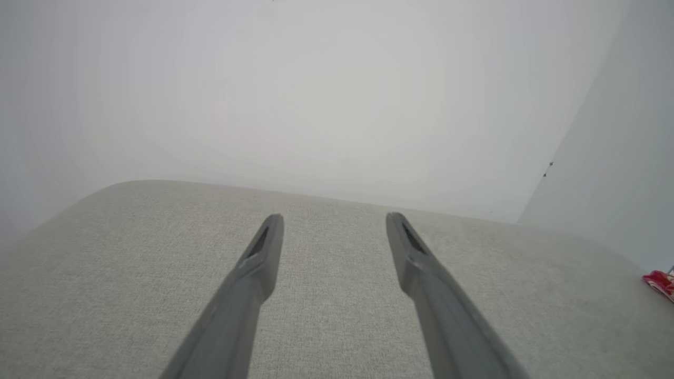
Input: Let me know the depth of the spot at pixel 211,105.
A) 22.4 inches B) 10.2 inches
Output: A
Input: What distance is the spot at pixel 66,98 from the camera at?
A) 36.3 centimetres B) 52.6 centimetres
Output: B
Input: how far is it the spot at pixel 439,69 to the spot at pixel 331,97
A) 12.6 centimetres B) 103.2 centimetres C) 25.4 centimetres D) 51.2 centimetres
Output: C
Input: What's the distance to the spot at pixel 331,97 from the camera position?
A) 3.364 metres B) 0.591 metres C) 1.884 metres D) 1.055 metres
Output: B
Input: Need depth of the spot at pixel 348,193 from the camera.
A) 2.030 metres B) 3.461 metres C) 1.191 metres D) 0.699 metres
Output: D
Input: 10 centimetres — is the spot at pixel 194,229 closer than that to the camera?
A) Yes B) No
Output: B
